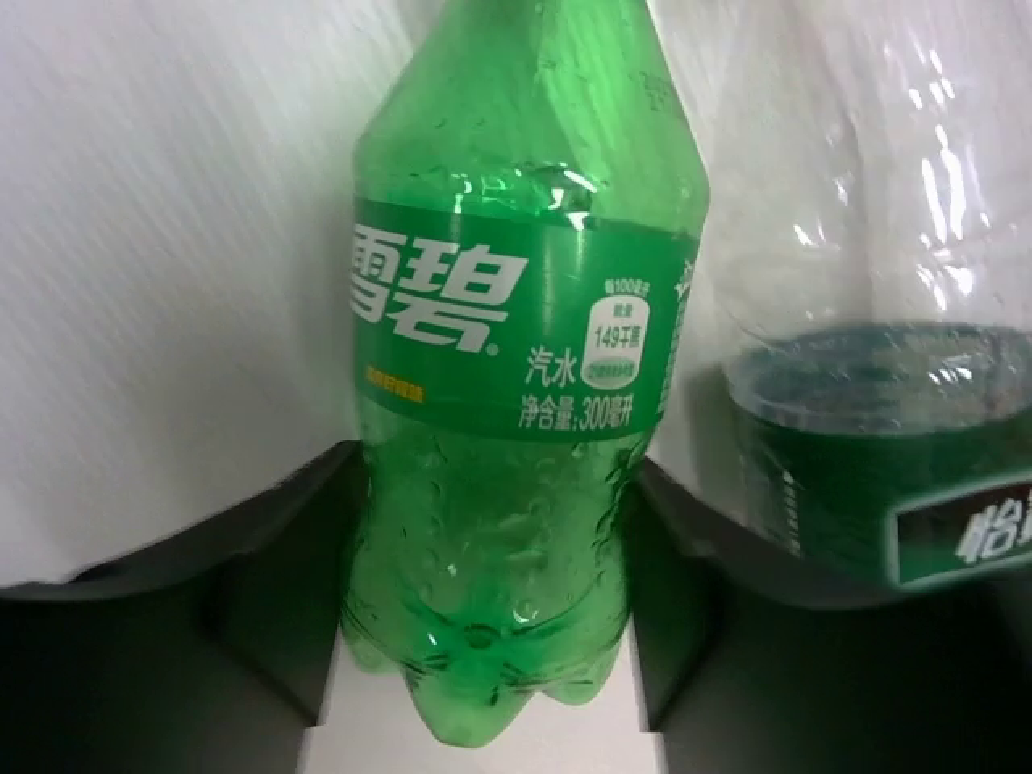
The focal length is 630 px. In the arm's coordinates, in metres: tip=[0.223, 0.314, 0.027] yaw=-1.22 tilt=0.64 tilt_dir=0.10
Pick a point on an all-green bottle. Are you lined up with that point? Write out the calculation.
All-green bottle: pixel (513, 403)
Going straight down, the gripper lands at: (489, 466)
Offset right in the image ≈ -0.002 m
Offset up in the image ≈ 0.029 m
Image right, in the arm's axes = (cos(yaw), sin(yaw)) = (cos(-1.22), sin(-1.22)) = (0.344, -0.939)
Image up, in the arm's axes = (-sin(yaw), cos(yaw)) = (0.939, 0.344)
Move = offset right × image right + offset up × image up = -0.002 × (0.344, -0.939) + 0.029 × (0.939, 0.344) = (0.027, 0.012) m
Target = tip + move = (0.223, 0.314) + (0.027, 0.012) = (0.250, 0.326) m
Length of the move = √(0.027² + 0.012²) = 0.030 m
Lined up (within 0.02 m)? 0.030 ≥ 0.02, so no
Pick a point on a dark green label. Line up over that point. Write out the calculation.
Dark green label: pixel (871, 468)
Going straight down, the gripper lands at: (489, 466)
Offset right in the image ≈ 0.064 m
Offset up in the image ≈ 0.013 m
Image right, in the arm's axes = (cos(yaw), sin(yaw)) = (cos(-1.22), sin(-1.22)) = (0.344, -0.939)
Image up, in the arm's axes = (-sin(yaw), cos(yaw)) = (0.939, 0.344)
Move = offset right × image right + offset up × image up = 0.064 × (0.344, -0.939) + 0.013 × (0.939, 0.344) = (0.034, -0.056) m
Target = tip + move = (0.223, 0.314) + (0.034, -0.056) = (0.257, 0.258) m
Length of the move = √(0.034² + (-0.056)²) = 0.066 m
Lined up to begin with (within 0.02 m)? 0.066 ≥ 0.02, so no
